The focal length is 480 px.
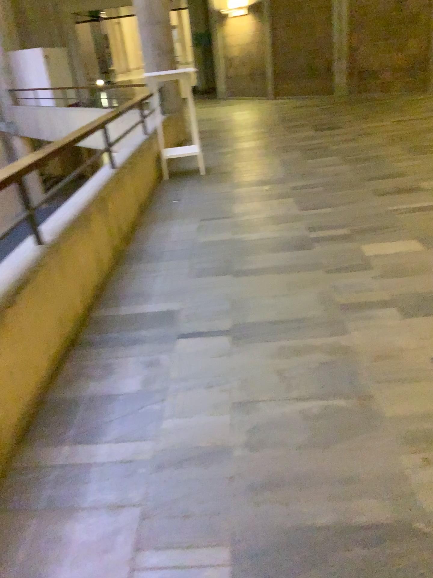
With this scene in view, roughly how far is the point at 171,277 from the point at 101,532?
1.93m

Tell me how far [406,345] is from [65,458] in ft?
5.26

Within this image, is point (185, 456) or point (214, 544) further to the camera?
point (185, 456)

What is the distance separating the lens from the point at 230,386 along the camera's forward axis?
2205mm

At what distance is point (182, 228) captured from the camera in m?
4.21

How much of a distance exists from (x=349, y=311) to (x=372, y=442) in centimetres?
97

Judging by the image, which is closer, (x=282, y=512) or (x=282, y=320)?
(x=282, y=512)

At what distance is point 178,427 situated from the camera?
2.00m

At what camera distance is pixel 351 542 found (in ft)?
4.78

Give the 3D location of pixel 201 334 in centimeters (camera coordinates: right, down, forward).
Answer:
(-8, 28, 263)

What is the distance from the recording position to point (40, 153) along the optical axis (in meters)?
2.53

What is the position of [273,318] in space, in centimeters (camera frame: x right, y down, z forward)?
(32, 20, 268)

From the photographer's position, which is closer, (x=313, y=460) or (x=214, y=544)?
(x=214, y=544)

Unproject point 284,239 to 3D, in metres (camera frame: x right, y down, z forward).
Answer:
(0.53, -0.34, 3.71)

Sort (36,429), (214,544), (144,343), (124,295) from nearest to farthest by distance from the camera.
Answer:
1. (214,544)
2. (36,429)
3. (144,343)
4. (124,295)

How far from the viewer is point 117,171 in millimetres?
4074

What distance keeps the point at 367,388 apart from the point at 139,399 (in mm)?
1011

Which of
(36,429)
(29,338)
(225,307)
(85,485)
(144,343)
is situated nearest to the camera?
(85,485)

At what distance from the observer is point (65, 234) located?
2799mm

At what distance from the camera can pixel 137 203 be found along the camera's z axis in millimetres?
4516

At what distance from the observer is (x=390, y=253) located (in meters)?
3.26

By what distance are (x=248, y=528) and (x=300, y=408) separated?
0.59m

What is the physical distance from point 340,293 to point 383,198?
1870 mm
